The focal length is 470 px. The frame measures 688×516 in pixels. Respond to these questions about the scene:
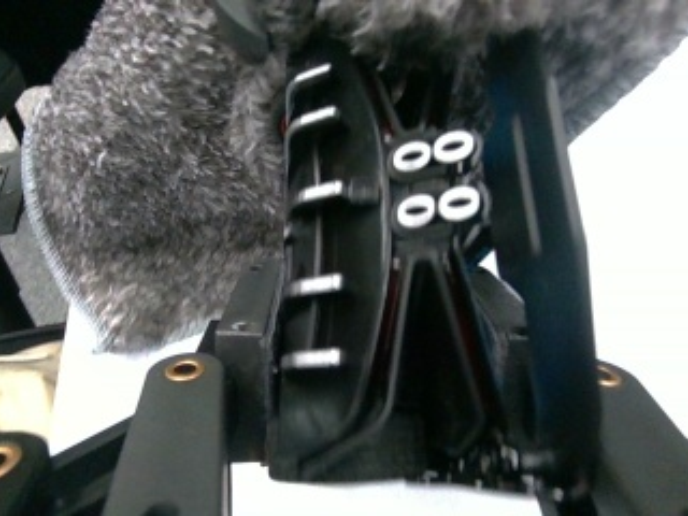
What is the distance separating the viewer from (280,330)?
0.249 ft

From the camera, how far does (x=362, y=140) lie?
73 mm

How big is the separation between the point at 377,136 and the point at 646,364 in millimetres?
184

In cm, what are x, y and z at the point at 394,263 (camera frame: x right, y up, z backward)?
(0.7, -0.1, -6.8)

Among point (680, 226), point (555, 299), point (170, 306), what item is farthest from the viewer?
point (680, 226)

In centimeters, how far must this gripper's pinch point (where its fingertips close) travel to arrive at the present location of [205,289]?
9.0

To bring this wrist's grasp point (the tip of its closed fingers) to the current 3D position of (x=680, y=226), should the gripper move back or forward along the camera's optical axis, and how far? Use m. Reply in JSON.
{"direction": "forward", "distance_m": 0.129}

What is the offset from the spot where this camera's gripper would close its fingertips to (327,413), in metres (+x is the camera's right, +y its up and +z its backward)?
(-0.004, -0.017, 0.042)

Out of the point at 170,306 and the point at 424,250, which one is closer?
the point at 424,250

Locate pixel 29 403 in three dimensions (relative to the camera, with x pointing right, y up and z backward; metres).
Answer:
(-0.188, -0.087, -0.265)

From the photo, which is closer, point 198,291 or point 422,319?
point 422,319

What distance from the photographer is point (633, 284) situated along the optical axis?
0.221 metres

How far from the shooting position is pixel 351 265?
7.1cm

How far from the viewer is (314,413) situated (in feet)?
0.235

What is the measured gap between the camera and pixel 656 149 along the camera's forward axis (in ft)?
0.899

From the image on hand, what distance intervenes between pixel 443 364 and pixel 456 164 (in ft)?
0.096

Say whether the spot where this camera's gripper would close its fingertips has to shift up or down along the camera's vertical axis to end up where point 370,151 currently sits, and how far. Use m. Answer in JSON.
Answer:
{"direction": "up", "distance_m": 0.023}

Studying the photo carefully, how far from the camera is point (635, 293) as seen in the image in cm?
21.8

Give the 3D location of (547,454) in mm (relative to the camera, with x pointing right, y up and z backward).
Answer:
(27, -26, -63)

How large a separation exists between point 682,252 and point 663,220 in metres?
0.020

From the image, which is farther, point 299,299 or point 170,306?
point 170,306

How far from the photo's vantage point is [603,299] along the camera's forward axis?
0.708ft

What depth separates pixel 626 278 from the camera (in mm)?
223

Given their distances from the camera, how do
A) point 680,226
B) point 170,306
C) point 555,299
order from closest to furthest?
point 555,299
point 170,306
point 680,226

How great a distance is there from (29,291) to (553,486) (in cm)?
120.6

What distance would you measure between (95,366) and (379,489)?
0.125 m

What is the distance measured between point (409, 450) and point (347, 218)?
0.124 feet
